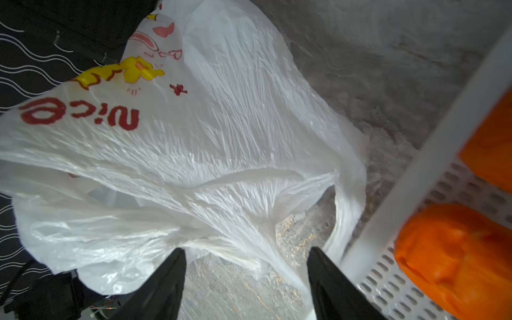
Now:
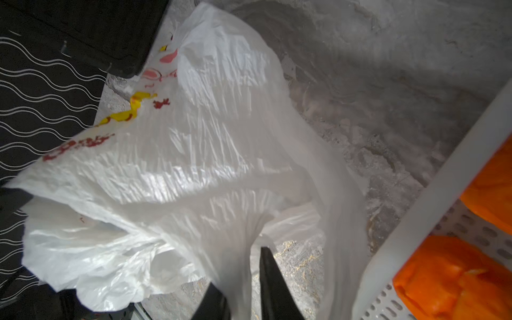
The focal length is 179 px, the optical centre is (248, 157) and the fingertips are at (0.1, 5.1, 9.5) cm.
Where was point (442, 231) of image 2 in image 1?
[445, 201]
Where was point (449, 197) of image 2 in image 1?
[448, 153]
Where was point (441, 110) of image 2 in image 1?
[444, 75]
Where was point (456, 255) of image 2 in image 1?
[459, 219]
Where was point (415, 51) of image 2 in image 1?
[416, 13]
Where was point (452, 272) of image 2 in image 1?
[455, 237]
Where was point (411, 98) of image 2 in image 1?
[412, 64]
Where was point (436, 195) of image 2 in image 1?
[433, 153]
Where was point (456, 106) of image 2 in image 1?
[461, 69]
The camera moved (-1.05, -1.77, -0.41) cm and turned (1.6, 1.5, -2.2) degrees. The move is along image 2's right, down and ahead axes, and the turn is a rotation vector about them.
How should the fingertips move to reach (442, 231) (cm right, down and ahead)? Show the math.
In image 1: (445, 201)
Lens distortion: small, but non-square pixels can throw off triangulation
Depth ~ 18.0 cm
Right of the camera ~ 19.5 cm
Down from the camera ~ 7.0 cm
From the fingertips = (right, down, depth) - fingertips = (19.5, 7.0, 18.0) - (0.1, 5.1, 9.5) = (19.4, 1.9, 8.5) cm
Is that point where the fingertips would close? no
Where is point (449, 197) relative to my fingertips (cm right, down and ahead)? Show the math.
In image 1: (448, 153)
Lens distortion: small, but non-square pixels can throw off triangulation
Depth ~ 10.7 cm
Right of the camera = (x - centre x) * depth / focal length = (449 - 248) * 10.7 / 179 = 12.0 cm
Down from the camera = (y - centre y) * depth / focal length = (197 - 157) * 10.7 / 179 = 2.4 cm
From the fingertips = (right, down, depth) - fingertips = (12.0, 2.4, 10.7) - (0.1, 5.1, 9.5) = (11.9, -2.7, 1.2) cm
Is that point where the fingertips would close? no
